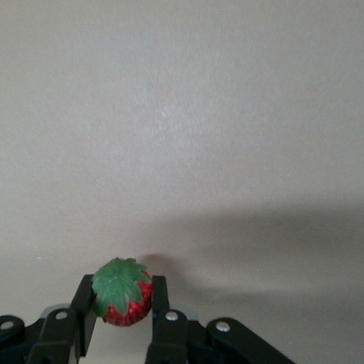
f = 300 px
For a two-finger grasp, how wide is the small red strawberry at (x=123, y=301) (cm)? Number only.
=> 2.8
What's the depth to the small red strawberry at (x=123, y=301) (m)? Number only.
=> 0.135
